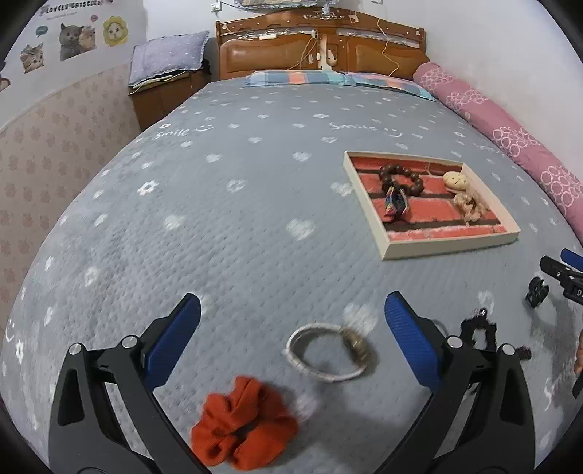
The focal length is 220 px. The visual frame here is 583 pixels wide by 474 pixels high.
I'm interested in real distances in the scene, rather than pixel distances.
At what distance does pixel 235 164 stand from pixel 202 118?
1.470ft

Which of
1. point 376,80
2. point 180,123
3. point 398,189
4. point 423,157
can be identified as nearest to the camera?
point 398,189

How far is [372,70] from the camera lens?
1.355 metres

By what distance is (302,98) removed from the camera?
2.866 feet

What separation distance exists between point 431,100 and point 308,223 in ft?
4.956

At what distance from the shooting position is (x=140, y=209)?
35.0 cm

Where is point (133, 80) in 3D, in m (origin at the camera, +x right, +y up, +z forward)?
(-1.274, 1.227, 1.157)

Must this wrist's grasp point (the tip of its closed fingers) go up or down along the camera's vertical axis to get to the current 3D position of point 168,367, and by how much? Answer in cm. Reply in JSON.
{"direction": "down", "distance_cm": 2.0}

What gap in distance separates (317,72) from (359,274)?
56.07 inches

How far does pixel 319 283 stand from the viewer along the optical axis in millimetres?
257

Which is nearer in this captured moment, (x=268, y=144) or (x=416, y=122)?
(x=268, y=144)

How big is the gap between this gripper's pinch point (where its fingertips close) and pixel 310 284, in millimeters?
131

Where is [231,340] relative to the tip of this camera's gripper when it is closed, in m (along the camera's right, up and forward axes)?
(-0.061, -0.076, 0.077)

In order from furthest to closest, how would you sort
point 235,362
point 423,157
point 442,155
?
point 442,155, point 423,157, point 235,362

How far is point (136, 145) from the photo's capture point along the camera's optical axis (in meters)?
0.605

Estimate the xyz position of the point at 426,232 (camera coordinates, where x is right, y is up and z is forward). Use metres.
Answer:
(0.210, 0.000, 0.306)

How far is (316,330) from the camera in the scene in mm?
218

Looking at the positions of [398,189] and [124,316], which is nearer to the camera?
[124,316]

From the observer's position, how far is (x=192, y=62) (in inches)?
46.81

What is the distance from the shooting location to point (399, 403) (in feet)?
0.502

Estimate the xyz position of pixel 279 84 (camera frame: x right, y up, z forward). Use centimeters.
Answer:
(-7.1, 89.3, 115.2)

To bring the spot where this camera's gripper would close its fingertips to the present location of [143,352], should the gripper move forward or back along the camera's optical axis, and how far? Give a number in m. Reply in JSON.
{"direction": "back", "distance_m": 0.070}

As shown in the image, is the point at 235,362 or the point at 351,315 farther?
the point at 351,315

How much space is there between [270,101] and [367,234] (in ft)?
2.673

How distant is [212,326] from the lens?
216mm

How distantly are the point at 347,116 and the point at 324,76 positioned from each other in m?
0.750

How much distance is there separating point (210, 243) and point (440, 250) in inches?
12.80
